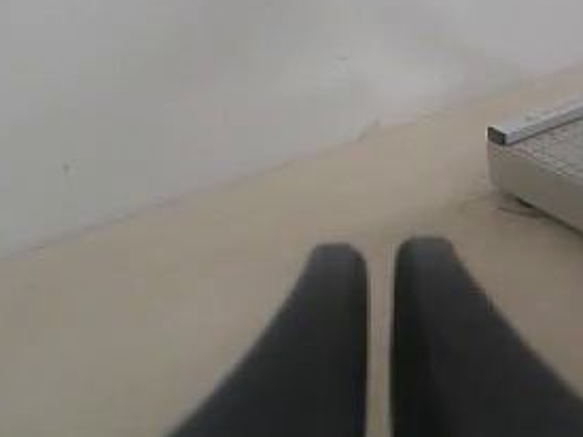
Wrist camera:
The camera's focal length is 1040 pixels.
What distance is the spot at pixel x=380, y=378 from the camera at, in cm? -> It's 11.7 centimetres away.
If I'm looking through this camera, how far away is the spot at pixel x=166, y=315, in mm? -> About 621 millimetres from the camera.
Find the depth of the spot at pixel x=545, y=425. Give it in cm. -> Estimated at 7.8 centimetres.
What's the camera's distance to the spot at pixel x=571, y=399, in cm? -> It's about 8.1 centimetres away.
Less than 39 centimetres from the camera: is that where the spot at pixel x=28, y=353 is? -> No.
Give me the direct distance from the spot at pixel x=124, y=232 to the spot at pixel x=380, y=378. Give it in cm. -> About 62.9 centimetres, straight-line.
